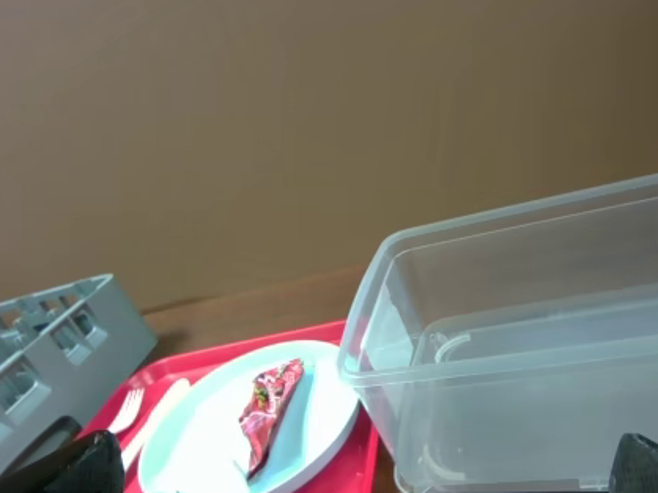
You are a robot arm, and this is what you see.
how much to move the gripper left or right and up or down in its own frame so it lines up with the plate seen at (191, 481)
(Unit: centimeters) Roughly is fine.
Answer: Left 13 centimeters; down 23 centimeters.
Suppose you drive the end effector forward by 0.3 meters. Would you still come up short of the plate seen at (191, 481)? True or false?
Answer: False.
